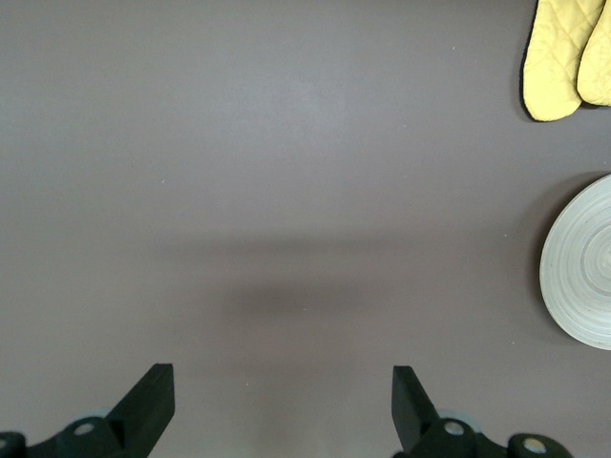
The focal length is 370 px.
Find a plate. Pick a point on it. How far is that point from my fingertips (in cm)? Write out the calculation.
Where the fingertips would meet: at (285, 372), depth ≈ 16.4 cm
Plate: at (576, 257), depth ≈ 57.2 cm
Forward = object depth − fingertip depth = 57.2 − 16.4 = 40.8 cm
Right of the fingertips ≈ 42.8 cm
Down from the fingertips ≈ -2.5 cm
Total distance = √(forward² + right² + down²) = √(40.8² + 42.8² + (-2.5)²) = 59.2 cm
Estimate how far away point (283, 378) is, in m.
0.620
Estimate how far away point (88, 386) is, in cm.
61.0
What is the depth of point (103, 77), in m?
0.524
